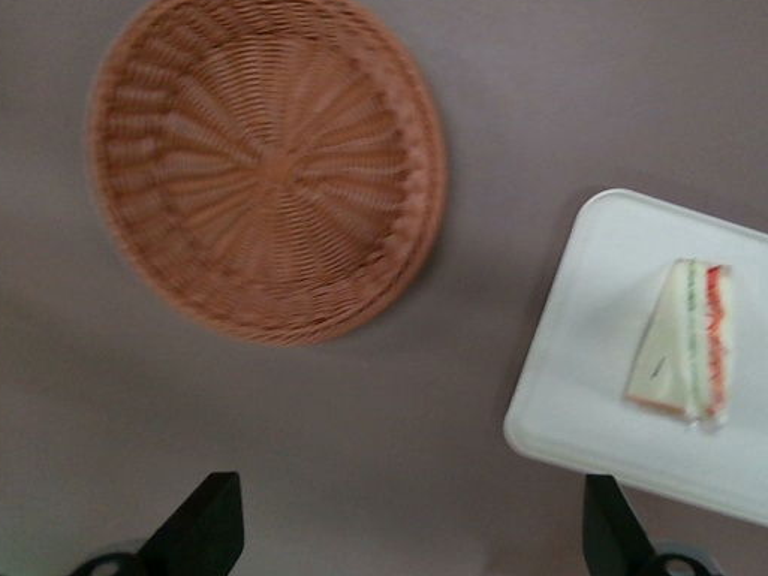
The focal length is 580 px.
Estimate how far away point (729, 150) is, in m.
0.490
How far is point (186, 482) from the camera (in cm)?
60.6
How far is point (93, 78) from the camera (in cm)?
50.6
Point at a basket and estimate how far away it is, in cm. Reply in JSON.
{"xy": [261, 156], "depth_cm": 50.2}
